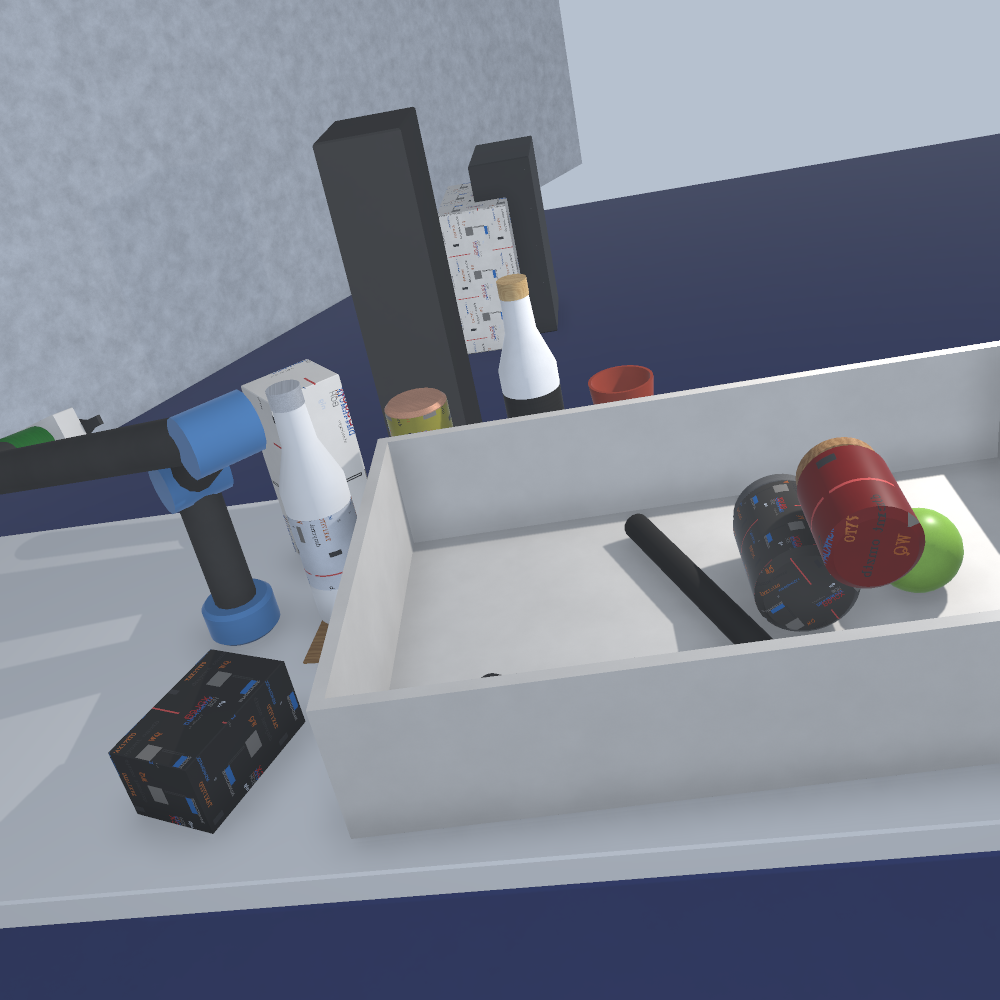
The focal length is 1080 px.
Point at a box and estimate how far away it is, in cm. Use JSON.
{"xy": [208, 739], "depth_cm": 79.7}
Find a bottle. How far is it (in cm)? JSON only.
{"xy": [312, 495], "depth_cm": 93.9}
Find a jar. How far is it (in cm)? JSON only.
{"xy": [786, 558], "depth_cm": 83.3}
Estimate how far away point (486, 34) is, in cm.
512.0
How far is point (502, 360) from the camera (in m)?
1.089
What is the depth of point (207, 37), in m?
3.874
